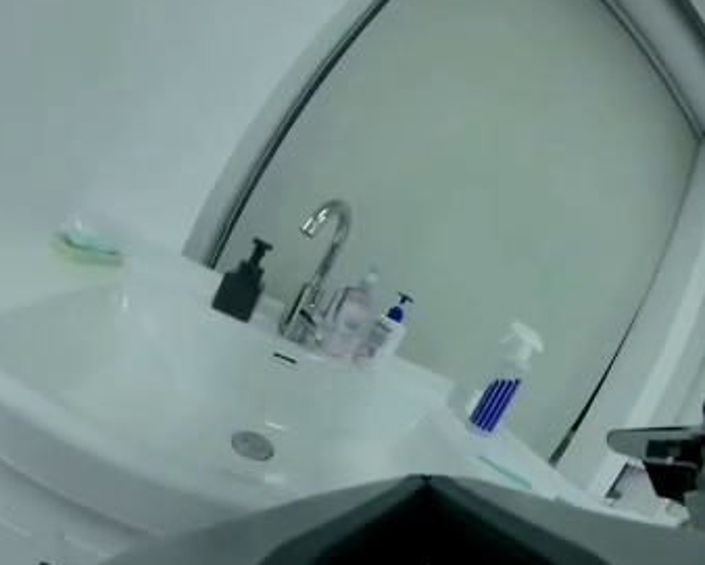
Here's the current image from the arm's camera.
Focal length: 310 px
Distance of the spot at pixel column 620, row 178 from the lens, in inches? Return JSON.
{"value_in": 38.3}
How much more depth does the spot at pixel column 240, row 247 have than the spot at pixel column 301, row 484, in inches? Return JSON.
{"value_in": 15.6}
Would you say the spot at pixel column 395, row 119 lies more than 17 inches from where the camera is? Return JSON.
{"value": true}
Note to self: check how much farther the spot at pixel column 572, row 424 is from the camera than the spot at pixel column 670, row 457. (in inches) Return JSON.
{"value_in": 36.3}
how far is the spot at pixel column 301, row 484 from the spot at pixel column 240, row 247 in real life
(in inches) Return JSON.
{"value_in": 23.1}
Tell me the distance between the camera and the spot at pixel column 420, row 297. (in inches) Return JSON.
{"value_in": 35.5}
